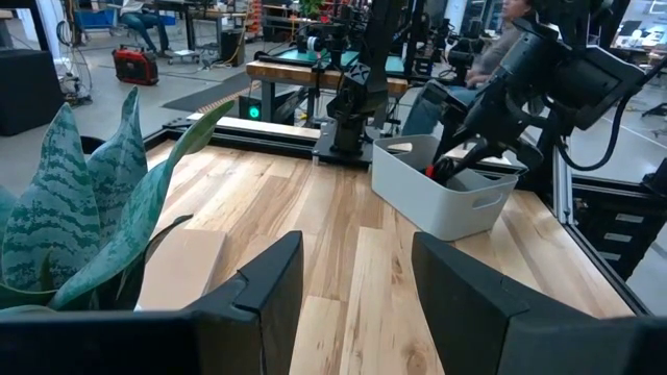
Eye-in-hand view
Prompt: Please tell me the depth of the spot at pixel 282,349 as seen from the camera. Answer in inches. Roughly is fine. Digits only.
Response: 3

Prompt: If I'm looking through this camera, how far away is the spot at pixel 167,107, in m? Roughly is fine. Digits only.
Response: 3.52

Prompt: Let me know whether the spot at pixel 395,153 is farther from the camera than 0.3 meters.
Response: yes

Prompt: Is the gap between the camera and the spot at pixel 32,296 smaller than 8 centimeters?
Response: no

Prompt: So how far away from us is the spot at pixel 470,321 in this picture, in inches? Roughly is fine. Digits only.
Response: 3

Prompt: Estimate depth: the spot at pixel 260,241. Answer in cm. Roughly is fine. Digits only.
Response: 44

